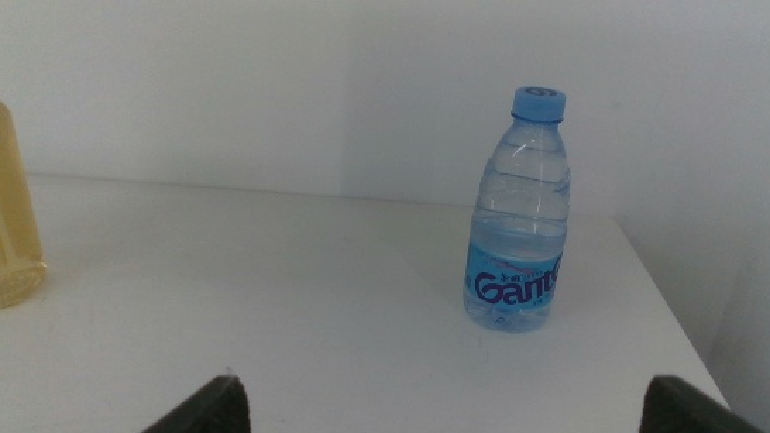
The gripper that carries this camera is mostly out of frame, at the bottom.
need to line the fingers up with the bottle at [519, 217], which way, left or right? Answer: Right
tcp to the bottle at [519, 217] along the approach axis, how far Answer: About 29.0 cm
